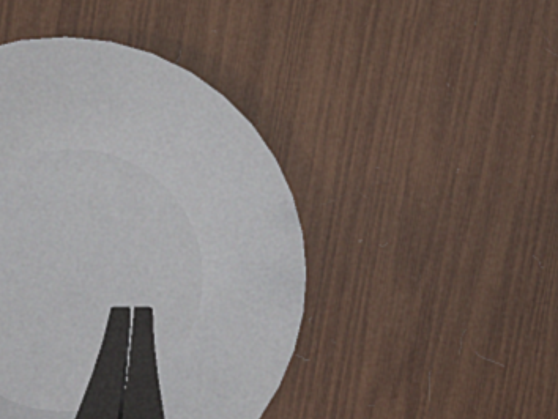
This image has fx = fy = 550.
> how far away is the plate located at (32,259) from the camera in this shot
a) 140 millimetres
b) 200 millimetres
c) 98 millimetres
b
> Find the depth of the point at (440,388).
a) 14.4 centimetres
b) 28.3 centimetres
b
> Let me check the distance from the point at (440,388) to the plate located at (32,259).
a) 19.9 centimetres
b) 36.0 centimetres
a
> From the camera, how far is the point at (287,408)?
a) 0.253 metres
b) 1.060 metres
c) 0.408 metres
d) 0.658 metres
a
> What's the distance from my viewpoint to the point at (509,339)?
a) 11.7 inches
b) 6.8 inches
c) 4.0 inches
a
